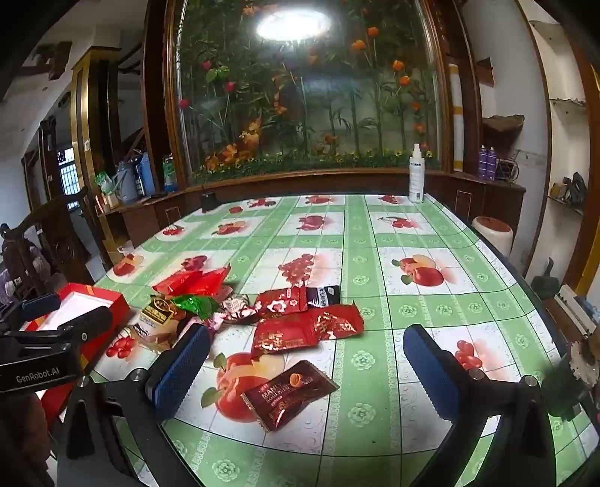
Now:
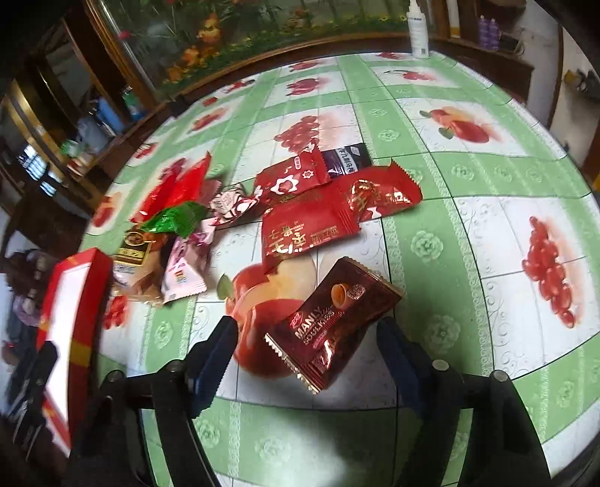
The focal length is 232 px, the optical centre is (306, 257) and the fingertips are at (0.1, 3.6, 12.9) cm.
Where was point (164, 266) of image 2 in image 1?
[179, 332]
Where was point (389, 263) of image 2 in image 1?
[333, 368]
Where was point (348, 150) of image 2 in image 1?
[325, 290]
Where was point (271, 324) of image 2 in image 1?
[247, 389]
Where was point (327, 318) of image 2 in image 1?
[284, 390]
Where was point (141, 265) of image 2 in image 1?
[162, 325]
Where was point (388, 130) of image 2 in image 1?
[362, 276]
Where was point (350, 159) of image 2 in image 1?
[325, 296]
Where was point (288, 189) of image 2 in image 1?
[278, 309]
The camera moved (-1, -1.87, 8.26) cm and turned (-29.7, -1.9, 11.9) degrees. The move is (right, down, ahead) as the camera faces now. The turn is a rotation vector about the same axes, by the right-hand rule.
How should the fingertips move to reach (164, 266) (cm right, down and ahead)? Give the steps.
Same point in image 1: (179, 332)
Lens distortion: significant, but it mostly cancels in the depth
Corrected for the turn = (179, 332) rotated by (29.7, 1.9, -11.9) degrees = (200, 232)
Parallax in x = 200 - 164 = 36 px
Pixels from centre = 200 - 306 = -106 px
Depth = (focal length * move right - pixels from centre * move ahead) / parallax = (232 * (-1) - (-106) * 8.26) / 36 = (-232 - (-875.56)) / 36 = 643.56 / 36 = 17.9 cm
Right of the camera ≈ -12.7 cm
Down from the camera ≈ 0.8 cm
Offset = (right, down, depth) - fingertips = (-12.7, 0.8, 17.9) - (0.1, 3.6, 12.9) = (-12.8, -2.8, 5.0) cm
If I closed now, would that point be between the fingertips? no
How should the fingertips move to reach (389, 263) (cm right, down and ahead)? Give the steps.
Same point in image 1: (333, 368)
Lens distortion: small
Corrected for the turn = (333, 368) rotated by (29.7, 1.9, -11.9) degrees = (347, 233)
Parallax in x = 347 - 389 = -42 px
Pixels from centre = 347 - 306 = 41 px
Depth = (focal length * move right - pixels from centre * move ahead) / parallax = (232 * (-1) - 41 * 8.26) / (-42) = (-232 - 338.66) / (-42) = -570.66 / (-42) = 13.6 cm
Right of the camera ≈ 5.1 cm
Down from the camera ≈ 0.4 cm
Offset = (right, down, depth) - fingertips = (5.1, 0.4, 13.6) - (0.1, 3.6, 12.9) = (5.0, -3.2, 0.7) cm
If I closed now, would that point be between the fingertips? no
